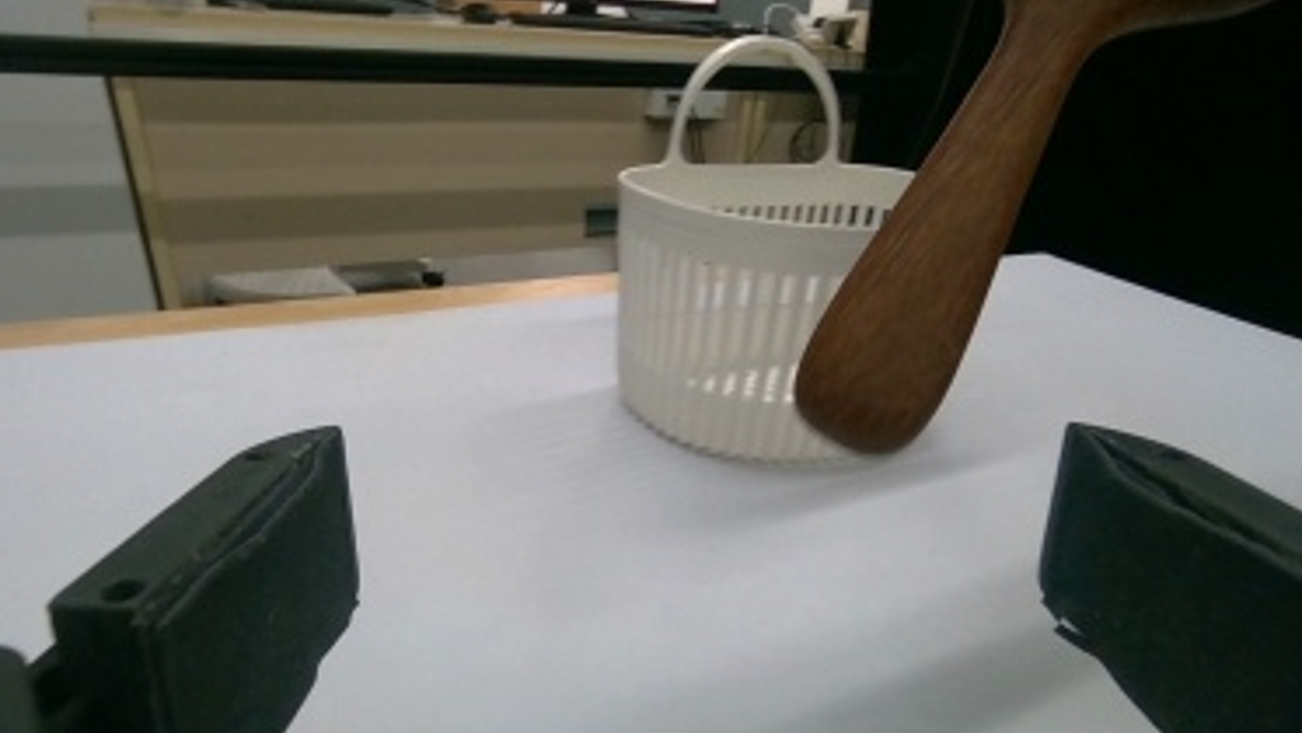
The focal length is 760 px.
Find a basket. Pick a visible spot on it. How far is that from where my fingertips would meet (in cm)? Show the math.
Where the fingertips would meet: pixel (679, 462), depth ≈ 11.4 cm
Basket: pixel (745, 235), depth ≈ 26.7 cm
Forward = object depth - fingertip depth = 26.7 - 11.4 = 15.3 cm
Right of the fingertips ≈ 3.6 cm
Down from the fingertips ≈ -7.0 cm
Total distance = sqrt(forward^2 + right^2 + down^2) = sqrt(15.3^2 + 3.6^2 + (-7.0)^2) = 17.2 cm
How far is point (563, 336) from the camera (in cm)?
42.2
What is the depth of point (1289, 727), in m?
0.064
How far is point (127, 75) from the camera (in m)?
0.887
